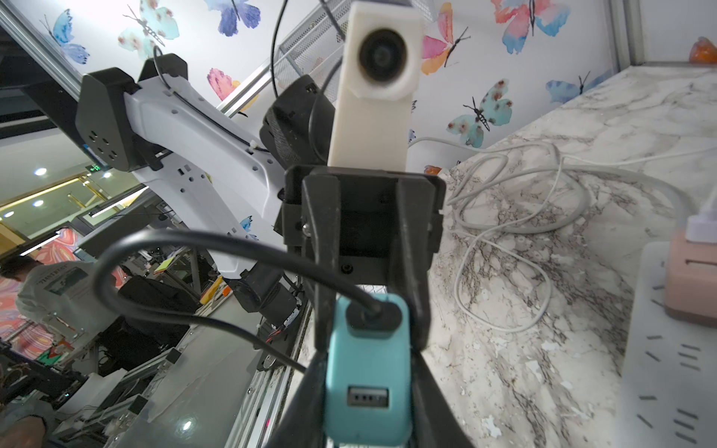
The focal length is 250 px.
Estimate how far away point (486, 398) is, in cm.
22.5
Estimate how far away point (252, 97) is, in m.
0.58
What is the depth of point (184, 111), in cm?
24.3
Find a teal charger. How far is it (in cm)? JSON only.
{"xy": [367, 402], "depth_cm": 6.6}
